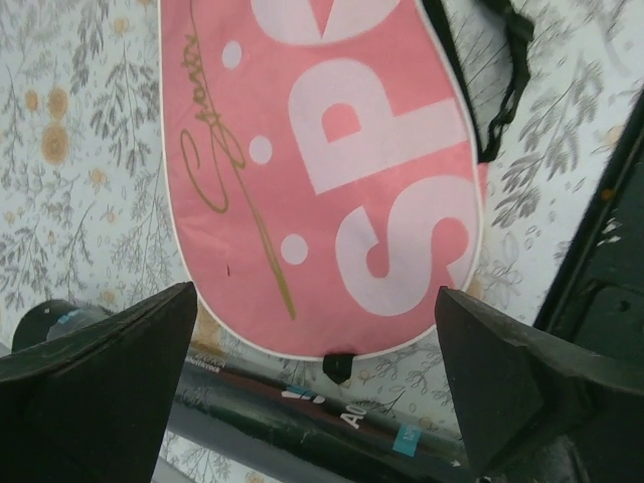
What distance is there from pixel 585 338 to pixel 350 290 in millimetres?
147

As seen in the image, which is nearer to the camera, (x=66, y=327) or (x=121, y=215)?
(x=66, y=327)

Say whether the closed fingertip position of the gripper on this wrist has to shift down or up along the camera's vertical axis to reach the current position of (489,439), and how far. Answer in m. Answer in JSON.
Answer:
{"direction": "down", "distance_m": 0.027}

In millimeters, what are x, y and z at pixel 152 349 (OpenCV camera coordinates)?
(-45, 29, 114)

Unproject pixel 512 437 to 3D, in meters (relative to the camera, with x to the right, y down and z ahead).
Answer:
(0.040, 0.041, 0.091)

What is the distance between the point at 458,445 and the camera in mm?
272

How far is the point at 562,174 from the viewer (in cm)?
26.4

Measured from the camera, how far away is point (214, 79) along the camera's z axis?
0.303 meters

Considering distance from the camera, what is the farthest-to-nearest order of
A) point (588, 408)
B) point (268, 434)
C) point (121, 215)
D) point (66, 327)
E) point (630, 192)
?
point (121, 215), point (66, 327), point (268, 434), point (630, 192), point (588, 408)

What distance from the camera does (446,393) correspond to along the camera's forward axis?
0.992 feet

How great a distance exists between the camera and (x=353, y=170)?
0.273 metres

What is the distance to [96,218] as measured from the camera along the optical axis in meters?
0.418

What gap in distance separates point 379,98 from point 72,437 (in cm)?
23.7

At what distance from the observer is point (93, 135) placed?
41.0cm

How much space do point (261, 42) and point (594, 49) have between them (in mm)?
202

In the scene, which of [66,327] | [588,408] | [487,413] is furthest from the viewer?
[66,327]

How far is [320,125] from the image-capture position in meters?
0.274

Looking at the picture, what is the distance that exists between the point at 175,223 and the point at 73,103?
187 millimetres

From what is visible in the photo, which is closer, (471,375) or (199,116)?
(471,375)

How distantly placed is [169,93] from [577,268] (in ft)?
1.018

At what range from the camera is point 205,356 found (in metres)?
0.344

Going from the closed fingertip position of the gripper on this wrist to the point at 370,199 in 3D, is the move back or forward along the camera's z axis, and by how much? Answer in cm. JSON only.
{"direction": "forward", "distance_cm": 12.5}

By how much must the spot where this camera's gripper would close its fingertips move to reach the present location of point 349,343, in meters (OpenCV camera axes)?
(0.022, 0.050, 0.149)

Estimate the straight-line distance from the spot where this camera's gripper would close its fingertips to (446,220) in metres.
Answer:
0.142

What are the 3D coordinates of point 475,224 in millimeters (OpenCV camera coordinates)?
(92, -10, 260)

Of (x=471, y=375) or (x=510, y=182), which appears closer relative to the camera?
(x=471, y=375)

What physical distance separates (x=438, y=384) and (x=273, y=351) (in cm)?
12.2
